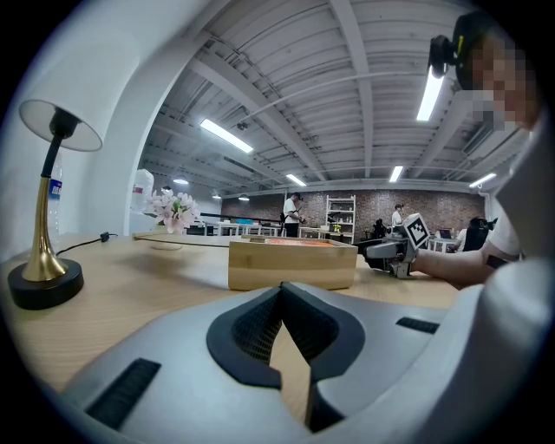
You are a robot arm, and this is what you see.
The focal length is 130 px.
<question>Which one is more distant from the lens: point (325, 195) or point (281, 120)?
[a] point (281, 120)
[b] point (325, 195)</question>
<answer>b</answer>
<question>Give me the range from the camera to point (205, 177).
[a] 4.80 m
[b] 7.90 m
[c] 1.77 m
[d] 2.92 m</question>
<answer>a</answer>
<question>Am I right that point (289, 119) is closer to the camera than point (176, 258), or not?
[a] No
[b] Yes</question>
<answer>a</answer>
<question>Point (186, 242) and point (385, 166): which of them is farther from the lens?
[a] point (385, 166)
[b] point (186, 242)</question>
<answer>a</answer>
